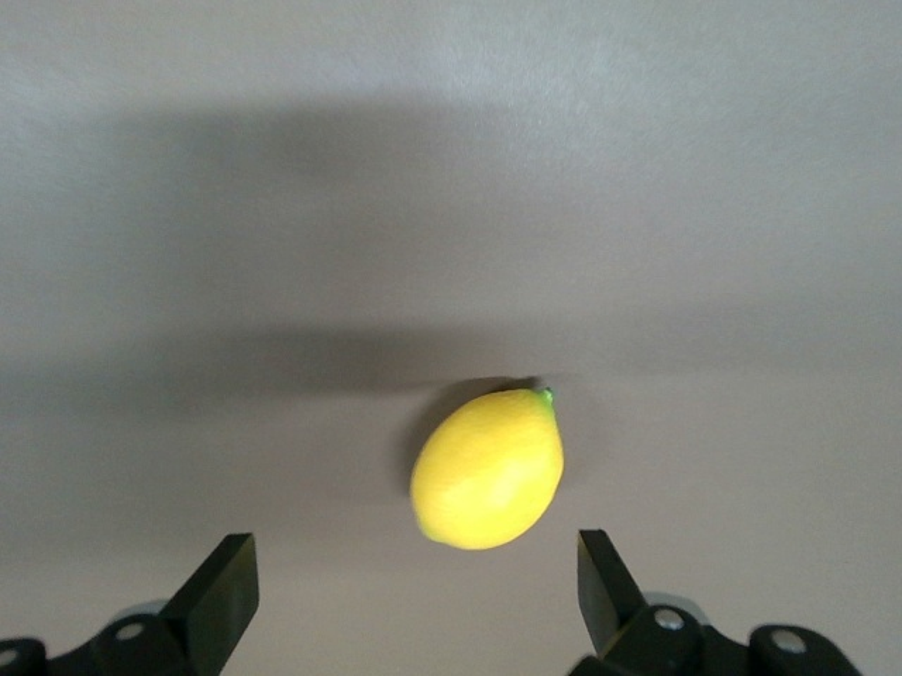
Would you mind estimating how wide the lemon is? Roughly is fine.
Roughly 65 mm
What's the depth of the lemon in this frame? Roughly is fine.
Roughly 218 mm
